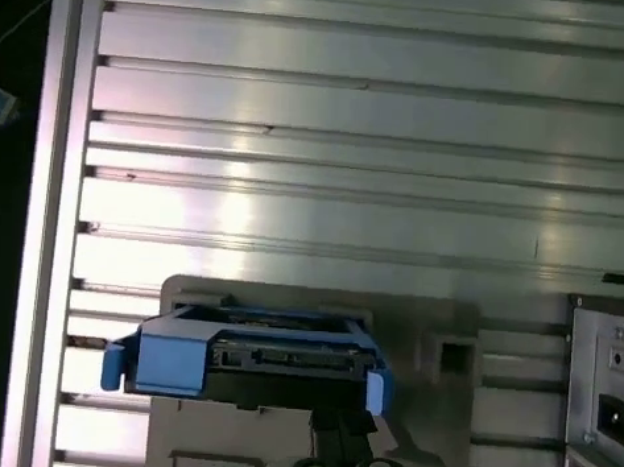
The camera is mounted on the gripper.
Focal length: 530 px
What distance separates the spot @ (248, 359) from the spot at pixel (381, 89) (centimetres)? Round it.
around 24 centimetres
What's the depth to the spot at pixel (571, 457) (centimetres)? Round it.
around 34 centimetres
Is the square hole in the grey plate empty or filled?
It looks empty.
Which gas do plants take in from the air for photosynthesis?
Carbon dioxide
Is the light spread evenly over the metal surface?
No, there are bright glare patches on the left and it is dimmer towards the right.
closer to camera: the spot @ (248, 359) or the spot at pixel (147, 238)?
the spot @ (248, 359)
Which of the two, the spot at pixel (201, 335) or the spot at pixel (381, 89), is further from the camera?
the spot at pixel (381, 89)
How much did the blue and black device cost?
Can't tell from a photo.
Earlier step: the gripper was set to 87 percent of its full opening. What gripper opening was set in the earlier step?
It was set to 87 percent of its full opening.
